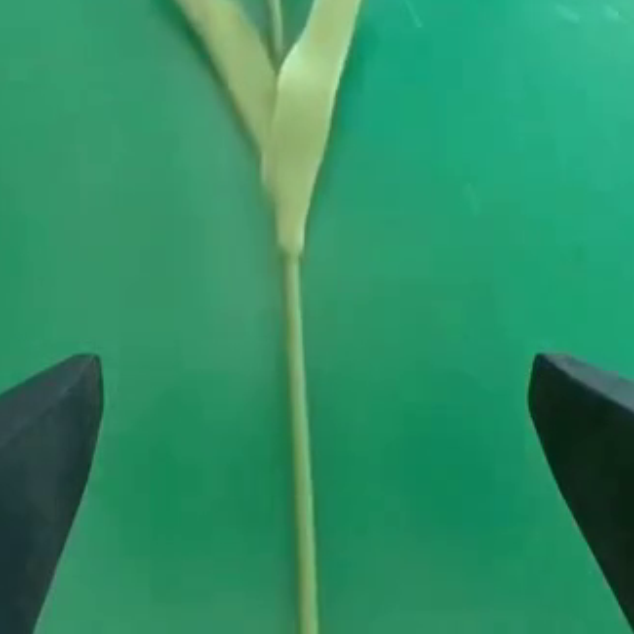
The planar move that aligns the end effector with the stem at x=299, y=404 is 3 mm to the left and 40 mm down.
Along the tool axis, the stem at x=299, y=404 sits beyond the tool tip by 60 mm.
